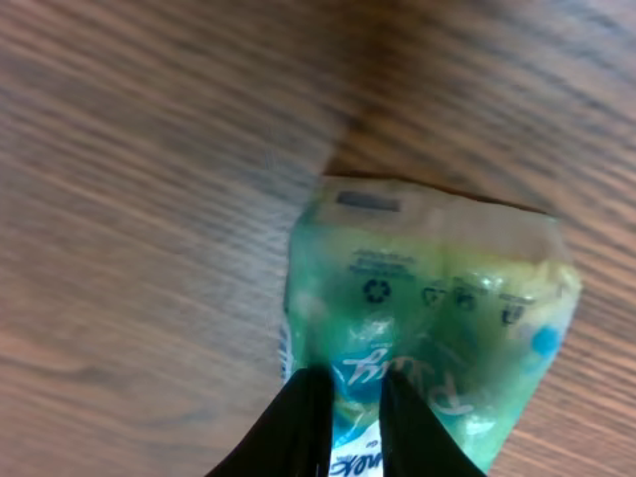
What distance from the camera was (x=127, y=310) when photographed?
0.417 feet

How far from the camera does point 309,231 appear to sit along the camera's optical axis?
0.087 m

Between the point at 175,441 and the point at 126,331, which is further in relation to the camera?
the point at 175,441

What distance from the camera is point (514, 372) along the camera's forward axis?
89 mm

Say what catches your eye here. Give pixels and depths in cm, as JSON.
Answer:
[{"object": "packet", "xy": [436, 312], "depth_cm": 8.7}]

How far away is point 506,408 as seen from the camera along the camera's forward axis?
9.2cm

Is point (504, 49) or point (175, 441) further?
point (175, 441)

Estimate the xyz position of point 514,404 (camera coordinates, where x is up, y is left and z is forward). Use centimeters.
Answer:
(-3.8, -4.4, 9.3)

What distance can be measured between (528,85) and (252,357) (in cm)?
9.9

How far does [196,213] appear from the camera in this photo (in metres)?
0.106

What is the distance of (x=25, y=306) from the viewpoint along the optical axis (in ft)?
0.442

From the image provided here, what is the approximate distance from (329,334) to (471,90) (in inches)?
2.18

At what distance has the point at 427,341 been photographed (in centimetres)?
8.9

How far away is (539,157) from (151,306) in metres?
0.106

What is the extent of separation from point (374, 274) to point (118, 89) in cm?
6.7

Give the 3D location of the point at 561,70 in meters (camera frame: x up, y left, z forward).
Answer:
(0.031, -0.044, 0.075)

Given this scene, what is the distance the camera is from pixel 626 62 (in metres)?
0.072

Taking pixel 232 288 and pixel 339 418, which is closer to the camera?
pixel 339 418
